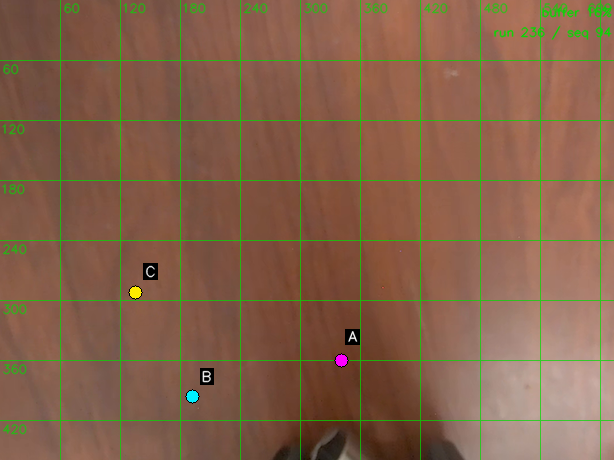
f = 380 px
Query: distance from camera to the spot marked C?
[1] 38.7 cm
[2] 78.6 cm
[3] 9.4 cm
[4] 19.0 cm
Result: [3]
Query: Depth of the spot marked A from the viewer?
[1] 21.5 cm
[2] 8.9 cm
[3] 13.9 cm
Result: [2]
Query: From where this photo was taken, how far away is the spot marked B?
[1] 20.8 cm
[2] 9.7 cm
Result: [2]
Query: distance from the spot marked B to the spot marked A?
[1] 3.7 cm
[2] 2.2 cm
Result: [1]
